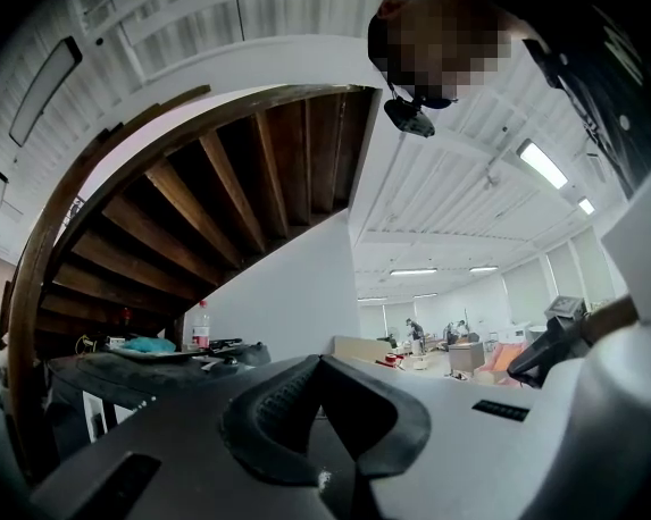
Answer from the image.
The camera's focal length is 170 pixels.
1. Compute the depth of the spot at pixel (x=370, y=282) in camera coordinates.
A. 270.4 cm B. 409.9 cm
B. 409.9 cm
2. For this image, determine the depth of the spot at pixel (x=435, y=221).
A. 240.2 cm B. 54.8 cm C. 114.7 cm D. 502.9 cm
A. 240.2 cm
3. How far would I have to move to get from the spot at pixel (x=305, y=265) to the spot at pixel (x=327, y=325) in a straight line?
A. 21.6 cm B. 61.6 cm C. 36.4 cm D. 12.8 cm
B. 61.6 cm
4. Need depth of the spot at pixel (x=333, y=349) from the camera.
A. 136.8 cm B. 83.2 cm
A. 136.8 cm
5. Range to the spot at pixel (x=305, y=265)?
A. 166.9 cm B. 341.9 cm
A. 166.9 cm
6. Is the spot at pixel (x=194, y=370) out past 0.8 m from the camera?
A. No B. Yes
A. No
